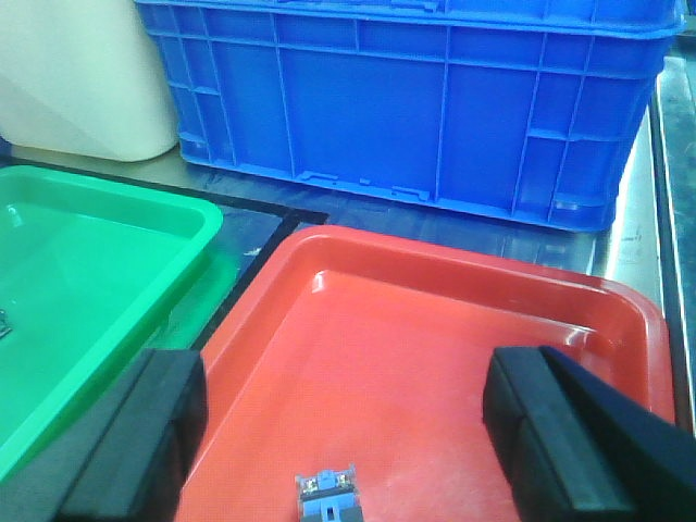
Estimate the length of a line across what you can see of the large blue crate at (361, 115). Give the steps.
True size ≈ 39.9 cm
Edge pixels: (179, 115), (642, 115)
Size in pixels = 642 - 179 = 463 px
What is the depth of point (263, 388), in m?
0.341
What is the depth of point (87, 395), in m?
0.329
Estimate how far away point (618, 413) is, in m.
0.084
